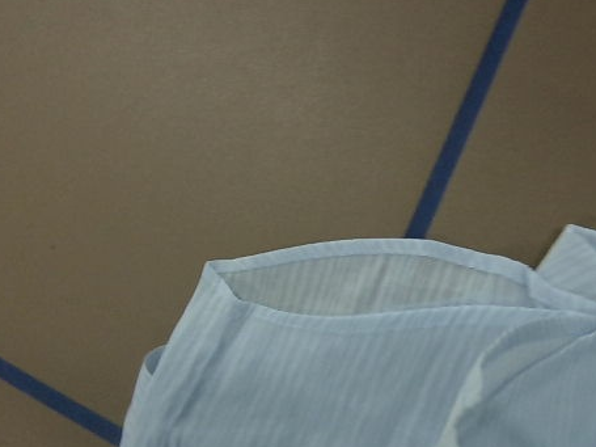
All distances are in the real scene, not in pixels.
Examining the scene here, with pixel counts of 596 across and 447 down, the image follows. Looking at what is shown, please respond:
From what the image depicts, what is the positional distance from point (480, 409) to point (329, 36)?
0.660ft

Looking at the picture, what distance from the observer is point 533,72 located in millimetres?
291

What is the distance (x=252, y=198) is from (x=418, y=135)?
0.305 feet

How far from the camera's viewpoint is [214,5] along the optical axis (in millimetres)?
350

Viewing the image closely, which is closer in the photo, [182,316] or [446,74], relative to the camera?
[446,74]

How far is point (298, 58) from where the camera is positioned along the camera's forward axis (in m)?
0.326

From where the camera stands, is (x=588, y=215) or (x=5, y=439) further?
(x=5, y=439)

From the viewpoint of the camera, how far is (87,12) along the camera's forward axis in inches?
15.05

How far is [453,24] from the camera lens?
0.307 metres

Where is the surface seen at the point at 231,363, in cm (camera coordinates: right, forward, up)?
(-3.4, 31.1, -7.2)

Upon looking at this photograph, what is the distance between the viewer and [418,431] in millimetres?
276

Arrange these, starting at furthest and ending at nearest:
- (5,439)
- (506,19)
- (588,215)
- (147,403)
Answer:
1. (5,439)
2. (147,403)
3. (506,19)
4. (588,215)

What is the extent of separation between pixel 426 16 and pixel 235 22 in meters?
0.105

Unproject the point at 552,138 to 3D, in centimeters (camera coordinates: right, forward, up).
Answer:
(12.1, 28.4, 4.1)

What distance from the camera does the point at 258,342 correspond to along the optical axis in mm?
308

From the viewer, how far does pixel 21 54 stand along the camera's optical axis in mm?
392

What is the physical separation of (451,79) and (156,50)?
17.1 centimetres

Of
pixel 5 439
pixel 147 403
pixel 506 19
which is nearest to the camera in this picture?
pixel 506 19

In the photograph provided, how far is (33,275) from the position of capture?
0.360 meters

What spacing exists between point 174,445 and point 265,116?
0.179m

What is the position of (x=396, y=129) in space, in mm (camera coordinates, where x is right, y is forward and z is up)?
(49, 303, 47)

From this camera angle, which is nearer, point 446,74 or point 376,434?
point 376,434

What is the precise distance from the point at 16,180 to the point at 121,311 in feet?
0.354
